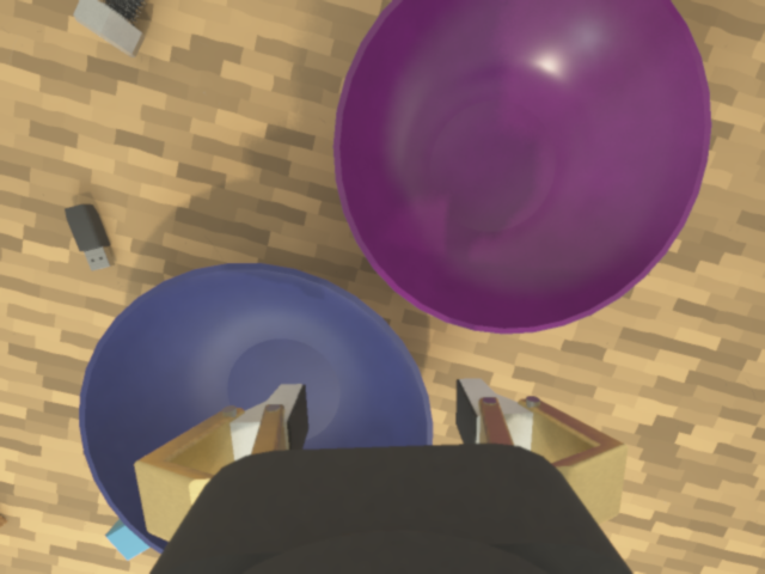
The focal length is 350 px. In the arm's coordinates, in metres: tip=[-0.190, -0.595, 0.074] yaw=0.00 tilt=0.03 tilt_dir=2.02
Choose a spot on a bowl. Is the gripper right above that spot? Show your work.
Bowl: pixel (242, 361)
Spot straight below the gripper: (381, 353)
Gap right in the picture ≈ -0.089 m
Gap up in the picture ≈ -0.010 m
Picture right, in the arm's axes = (cos(yaw), sin(yaw)) = (cos(0.00), sin(0.00)) = (1.000, 0.000)
Picture up, in the arm's axes = (-sin(yaw), cos(yaw)) = (0.000, 1.000)
Move = gap right × picture right + gap up × picture up = -0.089 × (1.000, 0.000) + (-0.010) × (0.000, 1.000) = (-0.089, -0.010) m
New position = tip + move = (-0.190, -0.595) + (-0.089, -0.010) = (-0.279, -0.605) m
Distance to move = √((-0.089)² + (-0.010)²) = 0.090 m
Lined up (within 0.02 m)? 0.090 ≥ 0.02, so no
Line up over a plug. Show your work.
Plug: pixel (90, 234)
Spot straight below the gripper: (381, 353)
Gap right in the picture ≈ -0.168 m
Gap up in the picture ≈ 0.072 m
Picture right, in the arm's axes = (cos(yaw), sin(yaw)) = (cos(0.00), sin(0.00)) = (1.000, 0.000)
Picture up, in the arm's axes = (-sin(yaw), cos(yaw)) = (0.000, 1.000)
Move = gap right × picture right + gap up × picture up = -0.168 × (1.000, 0.000) + 0.072 × (0.000, 1.000) = (-0.168, 0.072) m
New position = tip + move = (-0.190, -0.595) + (-0.168, 0.072) = (-0.358, -0.523) m
Distance to move = √((-0.168)² + 0.072²) = 0.183 m
Lined up already (within 0.02 m)? 0.183 ≥ 0.02, so no
